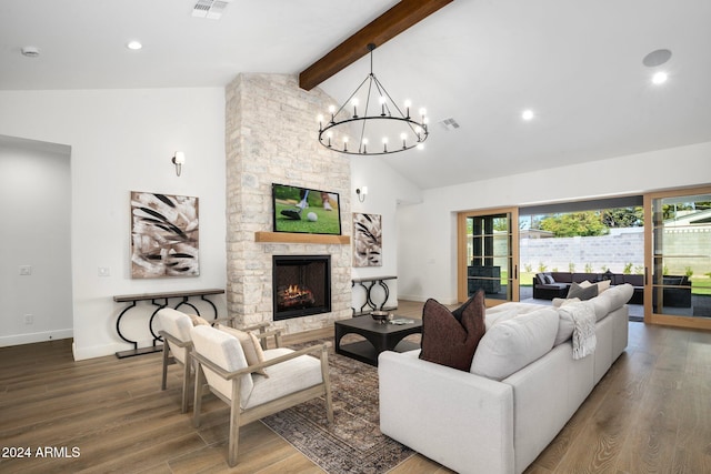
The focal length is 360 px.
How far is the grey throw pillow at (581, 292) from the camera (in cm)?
401.2
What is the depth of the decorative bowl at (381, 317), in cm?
420.1
